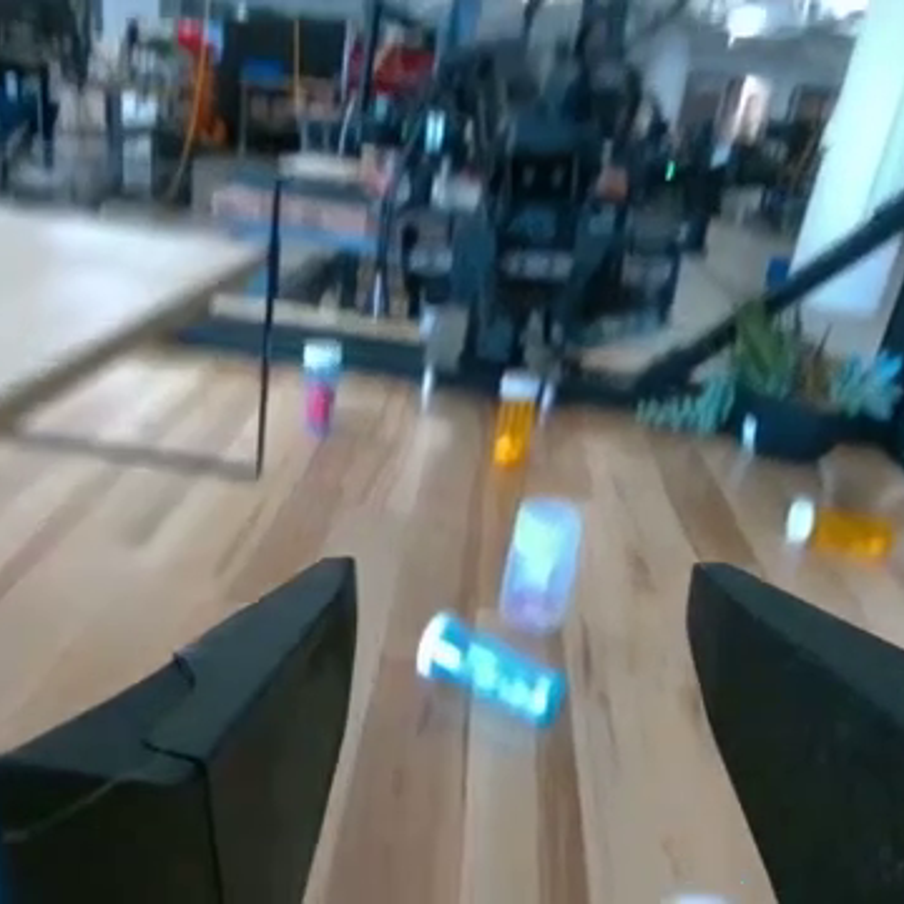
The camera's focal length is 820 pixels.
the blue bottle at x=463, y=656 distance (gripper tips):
25.8 centimeters
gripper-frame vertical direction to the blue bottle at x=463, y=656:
down
